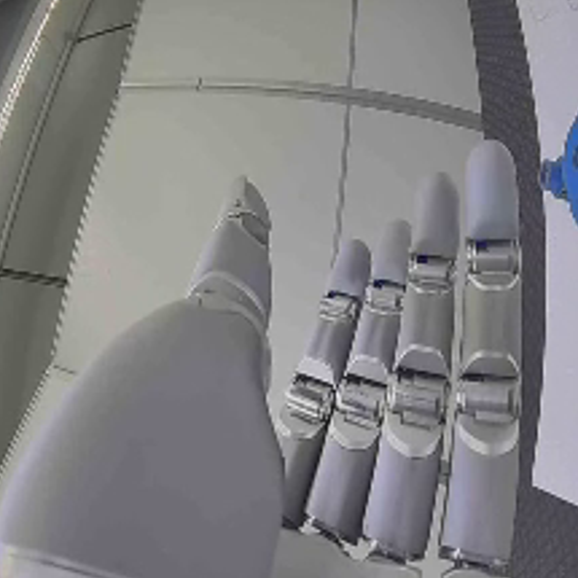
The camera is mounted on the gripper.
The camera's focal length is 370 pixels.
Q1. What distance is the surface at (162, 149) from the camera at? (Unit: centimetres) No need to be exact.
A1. 112 cm

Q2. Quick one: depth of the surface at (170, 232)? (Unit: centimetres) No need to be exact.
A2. 108 cm

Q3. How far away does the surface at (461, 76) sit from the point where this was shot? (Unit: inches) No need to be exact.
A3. 40 in

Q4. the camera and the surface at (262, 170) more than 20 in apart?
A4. yes

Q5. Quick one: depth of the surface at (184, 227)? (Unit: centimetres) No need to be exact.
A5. 107 cm

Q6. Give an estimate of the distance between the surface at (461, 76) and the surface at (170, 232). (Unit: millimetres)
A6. 990 mm

